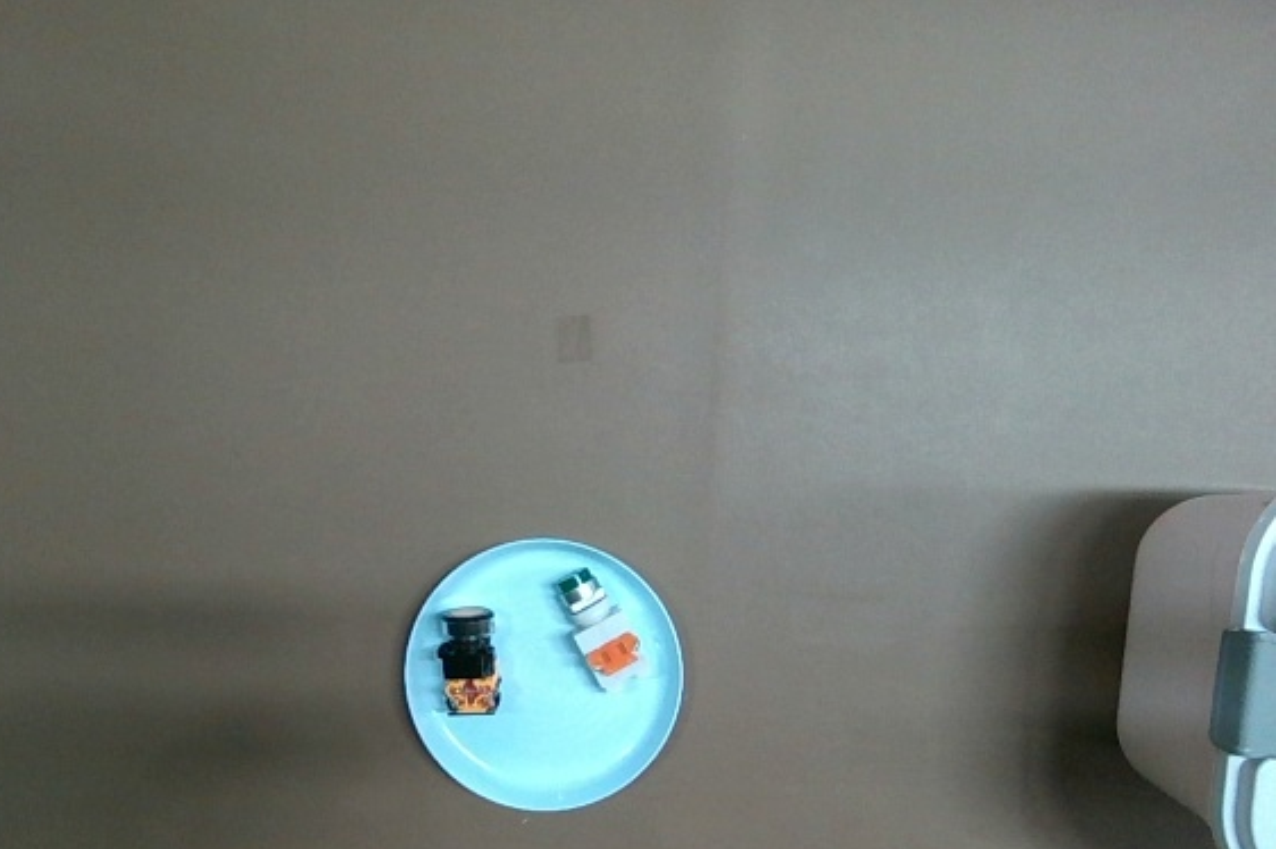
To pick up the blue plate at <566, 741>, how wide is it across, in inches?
7.3
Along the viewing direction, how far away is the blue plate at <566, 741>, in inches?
23.4
